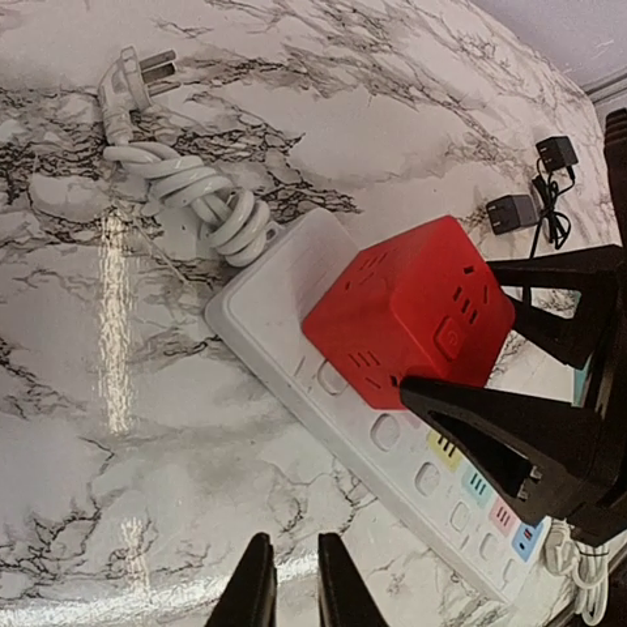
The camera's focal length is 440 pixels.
To blur out the black adapter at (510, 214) for privacy, which half of the image can stay sharp, right or left?
A) right B) left
B) left
In a re-render with exponential distance fog, which would show stronger contrast, the red cube at (419, 307) or the black adapter?
A) the red cube B) the black adapter
A) the red cube
If they were matching objects, which would take up more pixels in this wrist-camera shot, the red cube at (419, 307) or the black adapter?
A) the red cube B) the black adapter
A) the red cube
If the photo were flipped vertically, which side would the black adapter be on, left or right?
A) left B) right
B) right
